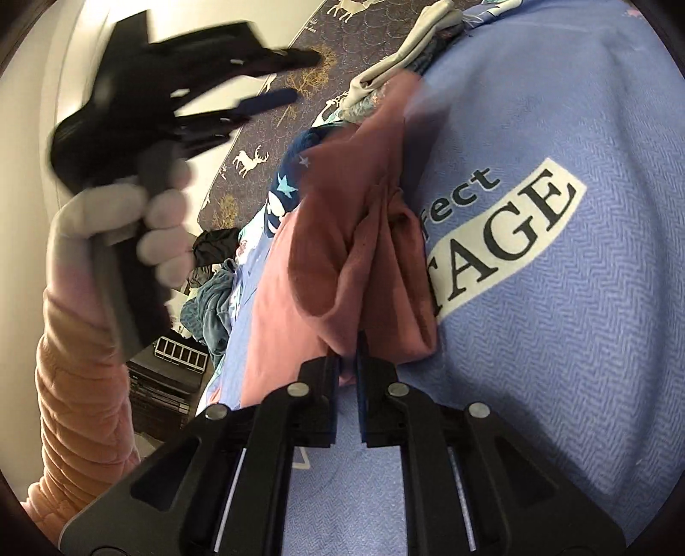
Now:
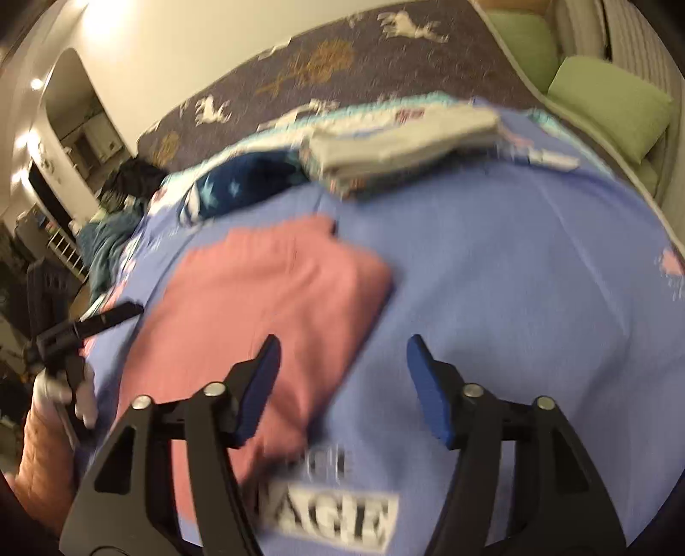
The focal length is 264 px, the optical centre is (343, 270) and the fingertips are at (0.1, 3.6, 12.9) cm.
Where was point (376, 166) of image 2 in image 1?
[393, 64]
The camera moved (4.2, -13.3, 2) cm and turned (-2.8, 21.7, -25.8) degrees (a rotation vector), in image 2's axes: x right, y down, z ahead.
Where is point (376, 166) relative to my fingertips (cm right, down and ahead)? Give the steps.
Match in image 1: (393, 64)
Lens distortion: too large to triangulate
Depth ≈ 24.6 cm
Right of the camera ≈ 3.2 cm
Down from the camera ≈ -10.3 cm
Offset = (right, down, depth) - fingertips = (3.2, -10.3, 24.6) - (0.1, 3.6, 12.9) = (3.1, -13.9, 11.7) cm
Is that point where the fingertips would close? no
